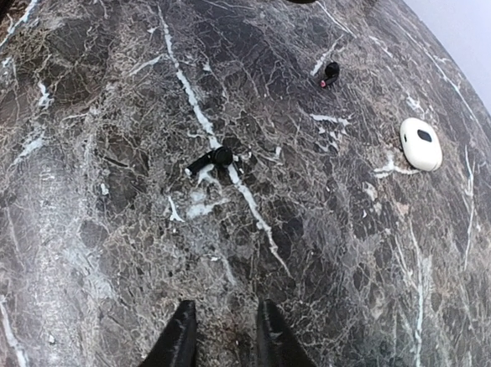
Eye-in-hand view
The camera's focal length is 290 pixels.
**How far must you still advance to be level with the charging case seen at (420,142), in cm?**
around 14.4 cm

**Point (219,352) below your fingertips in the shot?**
yes

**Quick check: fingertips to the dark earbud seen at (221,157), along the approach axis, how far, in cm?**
around 11.3 cm

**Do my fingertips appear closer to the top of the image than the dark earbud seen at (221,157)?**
no

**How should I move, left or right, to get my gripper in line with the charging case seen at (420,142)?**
right

